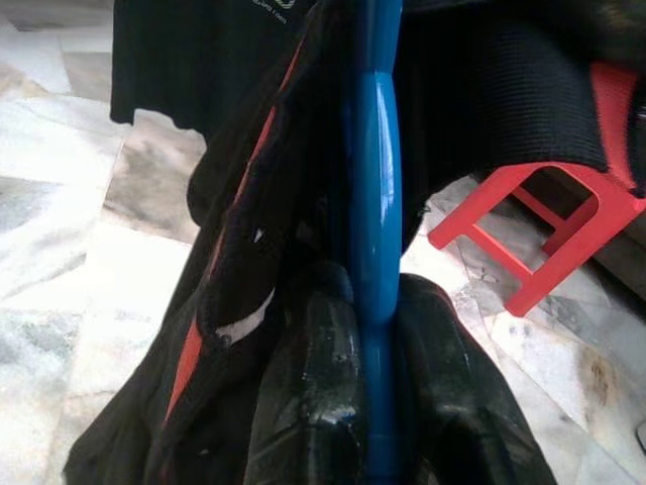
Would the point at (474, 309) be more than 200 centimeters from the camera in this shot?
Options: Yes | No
No
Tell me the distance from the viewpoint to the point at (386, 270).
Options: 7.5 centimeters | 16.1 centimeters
7.5 centimeters
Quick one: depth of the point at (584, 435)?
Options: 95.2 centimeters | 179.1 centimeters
95.2 centimeters
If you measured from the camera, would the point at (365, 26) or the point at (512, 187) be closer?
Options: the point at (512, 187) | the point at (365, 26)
the point at (365, 26)
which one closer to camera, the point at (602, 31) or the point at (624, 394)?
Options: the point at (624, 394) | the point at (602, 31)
the point at (602, 31)
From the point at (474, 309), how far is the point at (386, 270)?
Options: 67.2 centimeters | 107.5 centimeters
107.5 centimeters
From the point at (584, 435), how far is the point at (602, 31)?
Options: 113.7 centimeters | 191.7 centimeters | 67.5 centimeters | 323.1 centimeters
113.7 centimeters
